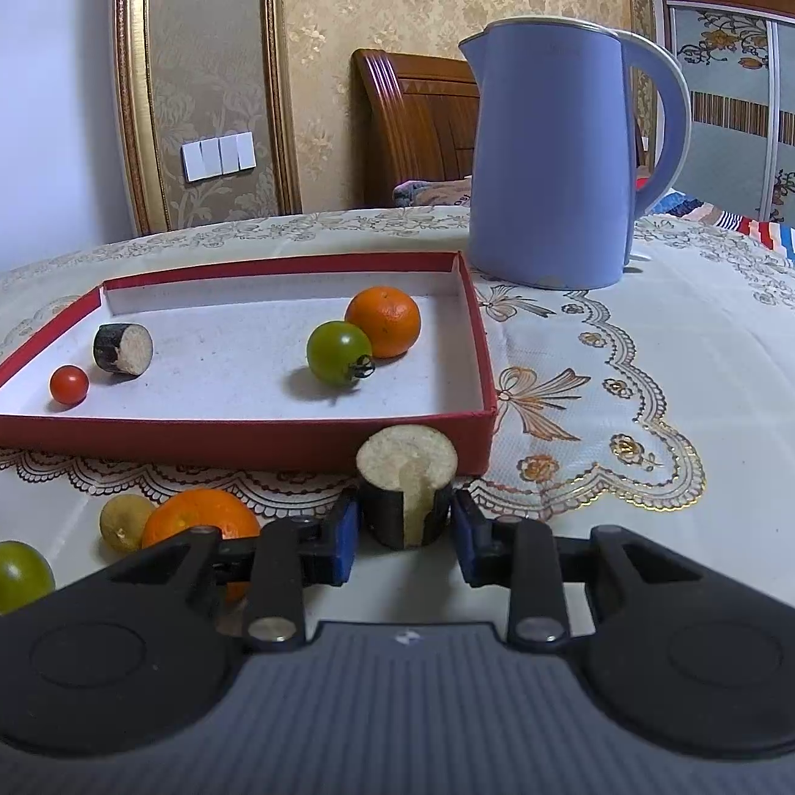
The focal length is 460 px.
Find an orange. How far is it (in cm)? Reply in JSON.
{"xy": [386, 313], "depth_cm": 25.1}
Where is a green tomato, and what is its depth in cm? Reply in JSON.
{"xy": [339, 349], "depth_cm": 23.0}
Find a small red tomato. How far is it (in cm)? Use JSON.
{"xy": [67, 384], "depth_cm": 23.3}
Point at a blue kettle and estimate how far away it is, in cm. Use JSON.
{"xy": [556, 202], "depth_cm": 33.1}
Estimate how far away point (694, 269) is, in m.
0.409
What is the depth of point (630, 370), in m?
0.253
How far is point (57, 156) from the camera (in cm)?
69.9
